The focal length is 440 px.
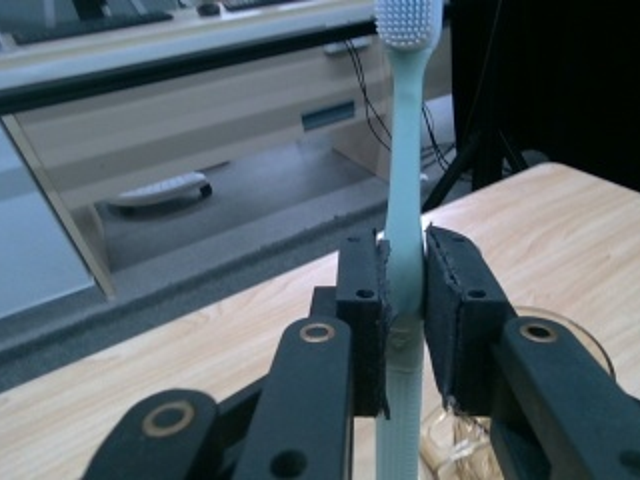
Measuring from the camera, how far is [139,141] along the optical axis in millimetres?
1290

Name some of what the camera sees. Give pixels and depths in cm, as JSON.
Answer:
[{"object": "toothbrush", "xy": [405, 171], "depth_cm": 9.7}]

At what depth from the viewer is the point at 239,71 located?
1.297 m

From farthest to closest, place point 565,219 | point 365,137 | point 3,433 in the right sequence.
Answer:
point 365,137
point 565,219
point 3,433

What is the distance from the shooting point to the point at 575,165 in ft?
4.385

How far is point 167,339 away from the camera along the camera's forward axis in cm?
41.0

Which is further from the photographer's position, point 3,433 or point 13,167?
point 13,167

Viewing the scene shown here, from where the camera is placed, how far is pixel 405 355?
0.108 meters

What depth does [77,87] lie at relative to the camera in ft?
3.003

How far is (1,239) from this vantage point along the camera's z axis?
1231mm

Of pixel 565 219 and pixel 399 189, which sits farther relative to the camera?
pixel 565 219

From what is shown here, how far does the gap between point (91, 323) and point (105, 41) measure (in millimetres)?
790

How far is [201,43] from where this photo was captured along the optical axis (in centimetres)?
104.8

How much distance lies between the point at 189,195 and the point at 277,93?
749 millimetres

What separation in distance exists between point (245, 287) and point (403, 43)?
51.72 inches

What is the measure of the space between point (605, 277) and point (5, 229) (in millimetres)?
1386

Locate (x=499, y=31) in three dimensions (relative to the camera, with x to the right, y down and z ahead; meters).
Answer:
(0.501, -0.585, 1.168)

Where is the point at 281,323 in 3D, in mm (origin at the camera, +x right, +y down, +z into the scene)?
(-35, 76, 402)
